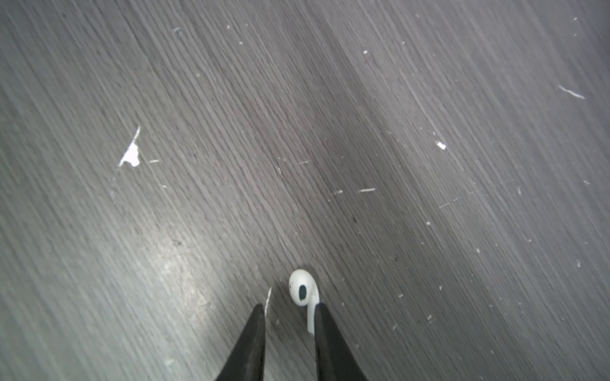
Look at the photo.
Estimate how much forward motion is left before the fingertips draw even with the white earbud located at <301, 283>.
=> 18mm
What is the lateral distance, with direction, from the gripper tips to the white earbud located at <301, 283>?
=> right 7mm
